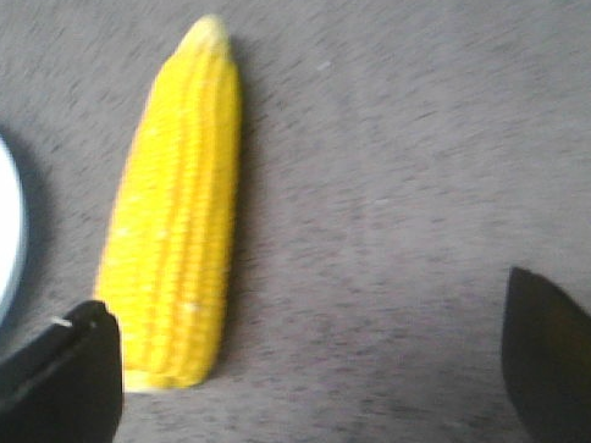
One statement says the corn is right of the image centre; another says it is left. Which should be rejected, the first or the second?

the first

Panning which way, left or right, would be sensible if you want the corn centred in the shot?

left

